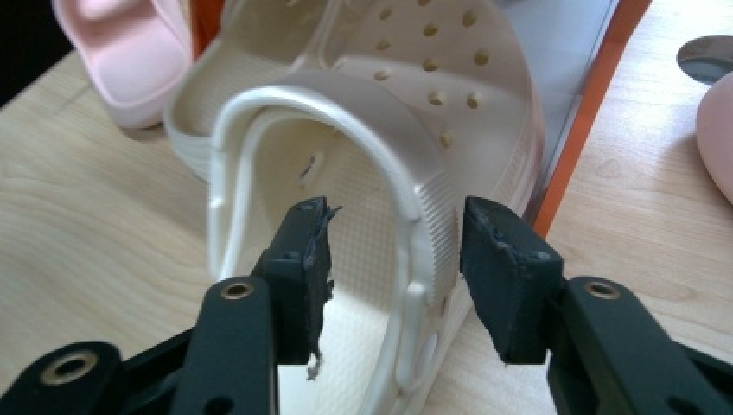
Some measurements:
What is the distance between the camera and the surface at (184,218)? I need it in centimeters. That's 24.9 cm.
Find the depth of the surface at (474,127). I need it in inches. About 6.1 in.
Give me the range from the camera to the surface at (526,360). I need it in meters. That's 0.077 m.
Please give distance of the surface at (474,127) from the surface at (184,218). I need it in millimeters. It's about 195 mm.
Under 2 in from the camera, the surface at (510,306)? no
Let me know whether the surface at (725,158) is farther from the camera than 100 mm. yes
